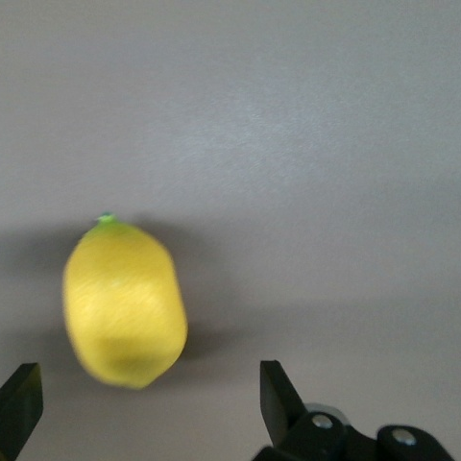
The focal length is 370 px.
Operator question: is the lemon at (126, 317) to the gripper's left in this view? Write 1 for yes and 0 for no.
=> 1
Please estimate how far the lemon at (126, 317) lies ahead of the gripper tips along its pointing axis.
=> It's 17 mm.
